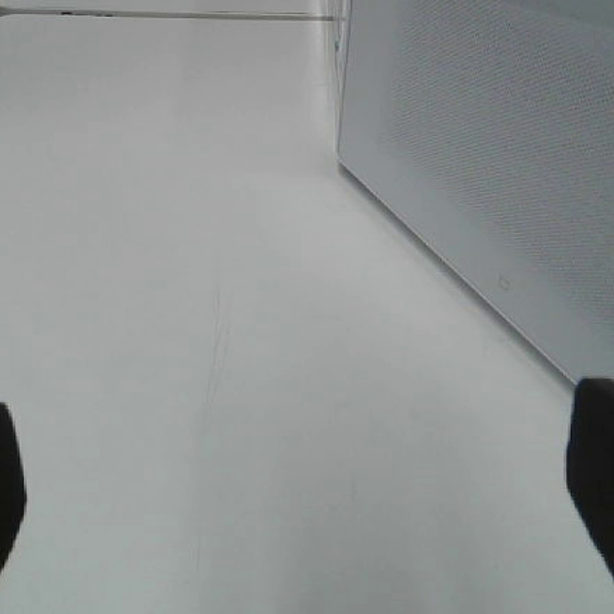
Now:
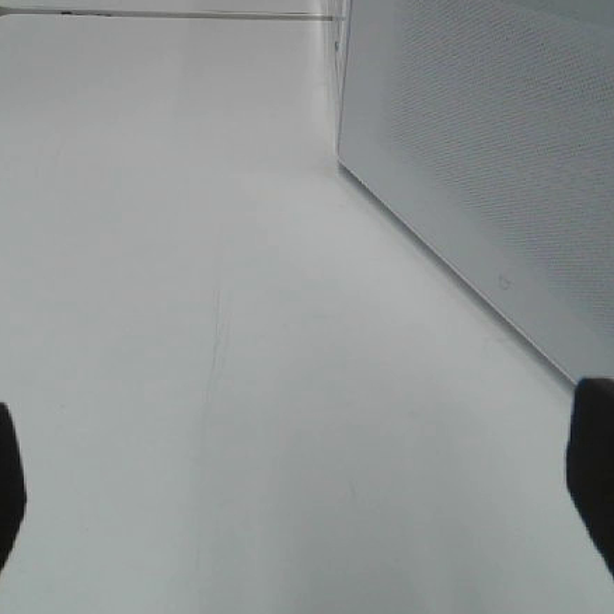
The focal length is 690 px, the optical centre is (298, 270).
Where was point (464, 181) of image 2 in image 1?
[464, 181]
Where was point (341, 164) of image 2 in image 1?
[341, 165]
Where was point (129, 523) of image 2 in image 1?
[130, 523]
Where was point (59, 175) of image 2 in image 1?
[59, 176]
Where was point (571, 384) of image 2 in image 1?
[571, 384]
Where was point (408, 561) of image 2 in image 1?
[409, 561]
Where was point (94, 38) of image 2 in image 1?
[94, 38]
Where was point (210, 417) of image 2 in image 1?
[211, 417]
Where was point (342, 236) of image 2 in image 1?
[342, 236]
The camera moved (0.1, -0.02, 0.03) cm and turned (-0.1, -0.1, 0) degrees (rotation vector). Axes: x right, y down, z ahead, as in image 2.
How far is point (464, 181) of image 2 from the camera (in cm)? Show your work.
In image 1: (464, 181)
Lens distortion: small
Corrected for the turn = (464, 181) rotated by (0.1, 0.1, 0) degrees = (465, 180)
Parallax in x = 465 − 464 = 1 px, too small to triangulate
Depth by eye ≈ 42.5 cm
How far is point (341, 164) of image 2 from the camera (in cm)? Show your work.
In image 1: (341, 165)
Lens distortion: small
Corrected for the turn = (341, 165) rotated by (0.1, 0.1, 0) degrees = (342, 164)
Parallax in x = 342 − 341 = 1 px, too small to triangulate
Depth by eye ≈ 55.9 cm
